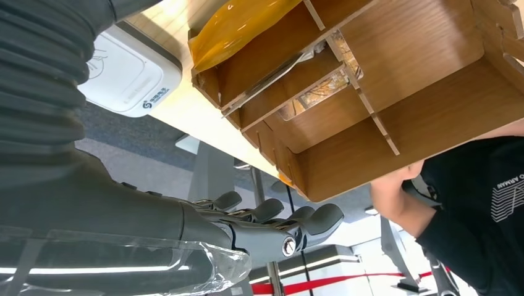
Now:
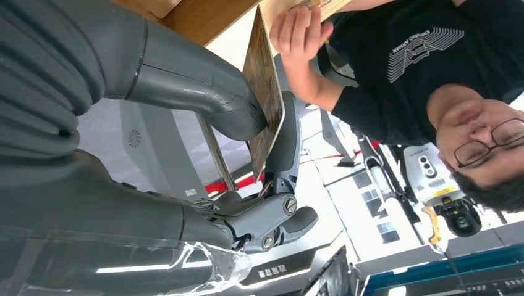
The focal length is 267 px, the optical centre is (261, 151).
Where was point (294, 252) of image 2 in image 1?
out of view
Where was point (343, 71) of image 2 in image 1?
[425, 191]
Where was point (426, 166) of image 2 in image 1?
out of view
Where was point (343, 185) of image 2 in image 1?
out of view
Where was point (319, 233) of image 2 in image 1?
out of view
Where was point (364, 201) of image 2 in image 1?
out of view
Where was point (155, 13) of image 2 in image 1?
[284, 144]
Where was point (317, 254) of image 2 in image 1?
out of view
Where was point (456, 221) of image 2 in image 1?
out of view
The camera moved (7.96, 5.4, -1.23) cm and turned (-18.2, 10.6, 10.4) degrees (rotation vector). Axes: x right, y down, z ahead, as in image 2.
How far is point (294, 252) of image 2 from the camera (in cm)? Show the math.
Same point in image 1: out of view, so can't triangulate
Depth by eye ~ 563.5 cm
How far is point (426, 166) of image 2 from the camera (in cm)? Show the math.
Same point in image 1: out of view, so can't triangulate
Depth by eye ~ 159.2 cm
